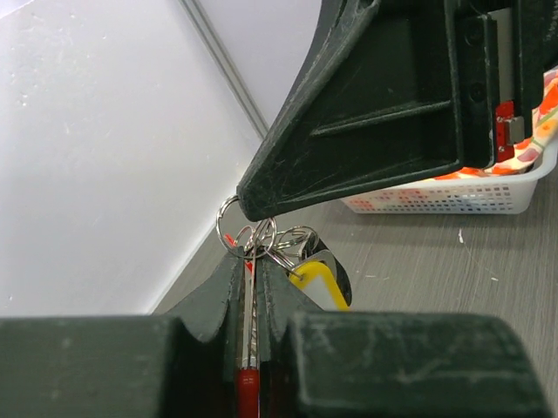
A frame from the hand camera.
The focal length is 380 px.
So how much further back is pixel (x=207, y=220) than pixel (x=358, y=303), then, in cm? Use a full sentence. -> Along the optical axis, pixel (x=207, y=220) is offset behind pixel (x=358, y=303) by 35.7 cm.
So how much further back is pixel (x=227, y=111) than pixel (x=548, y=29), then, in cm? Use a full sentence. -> Along the optical axis, pixel (x=227, y=111) is offset behind pixel (x=548, y=29) by 85.7 cm.
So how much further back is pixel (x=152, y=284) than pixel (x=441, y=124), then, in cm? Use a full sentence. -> Along the optical axis, pixel (x=152, y=284) is offset behind pixel (x=441, y=124) by 69.0 cm.
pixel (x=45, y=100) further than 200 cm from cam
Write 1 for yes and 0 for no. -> 0
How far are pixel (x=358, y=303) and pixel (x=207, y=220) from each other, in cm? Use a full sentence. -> Going straight from pixel (x=358, y=303) to pixel (x=207, y=220) covers 48.1 cm.
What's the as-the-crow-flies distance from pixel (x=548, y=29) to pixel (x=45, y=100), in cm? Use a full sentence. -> A straight line from pixel (x=548, y=29) to pixel (x=45, y=100) would be 74.2 cm long.
